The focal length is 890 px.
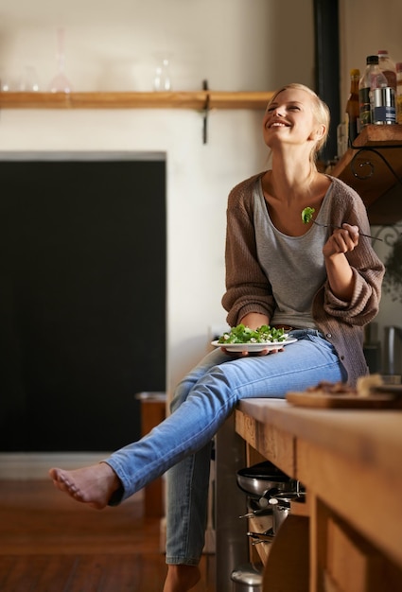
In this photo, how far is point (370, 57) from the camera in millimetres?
2674

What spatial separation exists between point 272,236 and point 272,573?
1124mm

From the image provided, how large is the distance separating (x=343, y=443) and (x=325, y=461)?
0.24m

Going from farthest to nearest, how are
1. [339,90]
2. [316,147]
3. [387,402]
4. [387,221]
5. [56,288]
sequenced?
[56,288] > [339,90] > [387,221] > [316,147] > [387,402]

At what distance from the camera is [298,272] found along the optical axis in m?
2.34

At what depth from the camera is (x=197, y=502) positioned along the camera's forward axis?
87.0 inches

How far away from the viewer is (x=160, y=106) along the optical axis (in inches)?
158

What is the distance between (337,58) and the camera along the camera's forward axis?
3.95 meters

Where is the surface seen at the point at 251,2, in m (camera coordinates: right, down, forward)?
(0.23, -1.35, 4.08)

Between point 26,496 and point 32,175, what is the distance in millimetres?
2412

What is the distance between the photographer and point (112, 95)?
12.7ft

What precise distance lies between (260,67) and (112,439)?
3541 mm

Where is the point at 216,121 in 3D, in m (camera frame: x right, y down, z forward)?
(0.07, -0.80, 4.06)

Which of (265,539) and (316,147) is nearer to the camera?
(265,539)

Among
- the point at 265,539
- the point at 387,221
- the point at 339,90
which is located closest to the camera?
the point at 265,539

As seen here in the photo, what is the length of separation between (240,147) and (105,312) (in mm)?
2925

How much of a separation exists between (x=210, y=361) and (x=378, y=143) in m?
0.83

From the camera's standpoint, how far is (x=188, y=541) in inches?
84.6

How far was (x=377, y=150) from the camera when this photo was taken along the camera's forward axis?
270cm

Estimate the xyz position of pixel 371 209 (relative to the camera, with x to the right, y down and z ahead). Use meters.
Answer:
(0.65, -0.33, 3.42)

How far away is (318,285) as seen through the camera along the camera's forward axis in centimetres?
232

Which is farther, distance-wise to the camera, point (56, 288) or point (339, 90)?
point (56, 288)

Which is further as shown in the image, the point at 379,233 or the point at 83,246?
the point at 83,246
